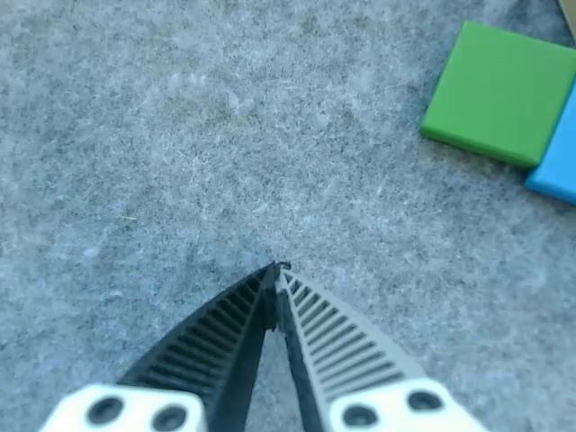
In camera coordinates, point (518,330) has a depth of 0.122 meters.
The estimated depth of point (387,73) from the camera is 0.134 meters.
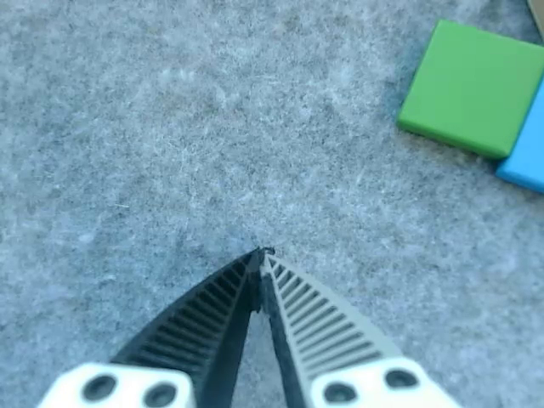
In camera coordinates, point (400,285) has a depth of 0.126 meters.
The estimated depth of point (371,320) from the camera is 0.127 meters.
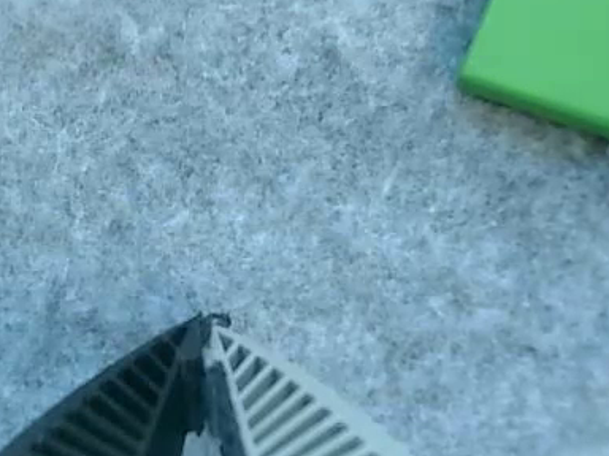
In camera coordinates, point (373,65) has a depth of 0.136 meters.
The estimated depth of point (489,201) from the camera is 0.133 meters.
